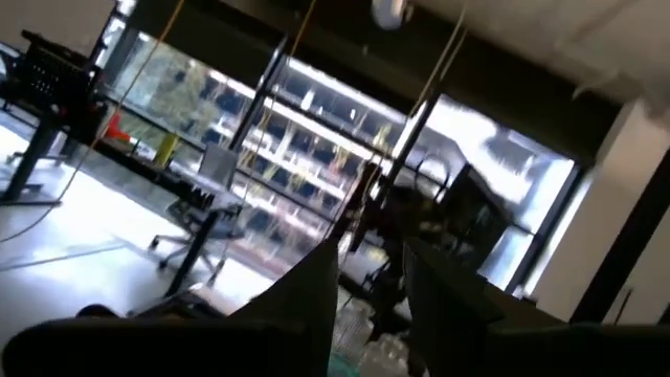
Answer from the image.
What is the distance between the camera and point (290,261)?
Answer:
3.389 meters
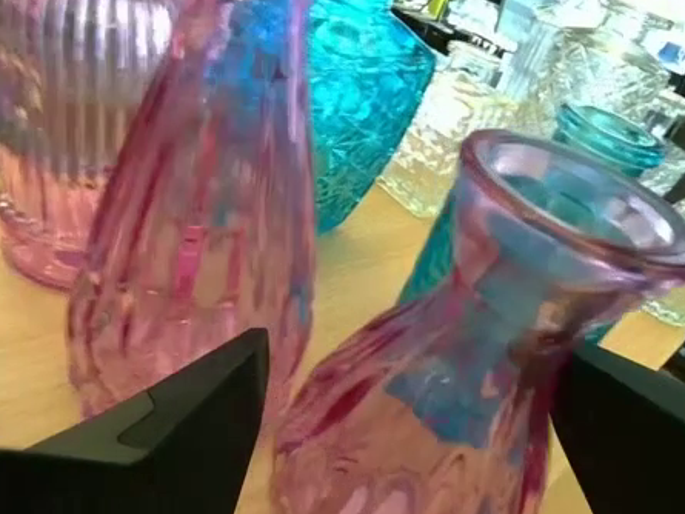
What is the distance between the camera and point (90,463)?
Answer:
0.046 meters
